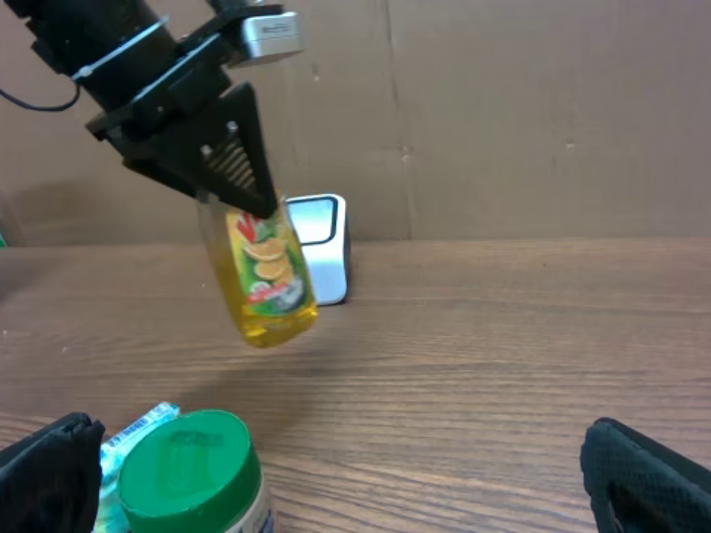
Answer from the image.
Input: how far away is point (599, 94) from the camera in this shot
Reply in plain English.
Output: Roughly 50.9 centimetres.
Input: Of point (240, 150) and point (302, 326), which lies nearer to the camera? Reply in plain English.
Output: Point (240, 150), by the look of it.
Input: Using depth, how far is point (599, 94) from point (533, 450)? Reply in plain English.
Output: Roughly 39.1 centimetres.
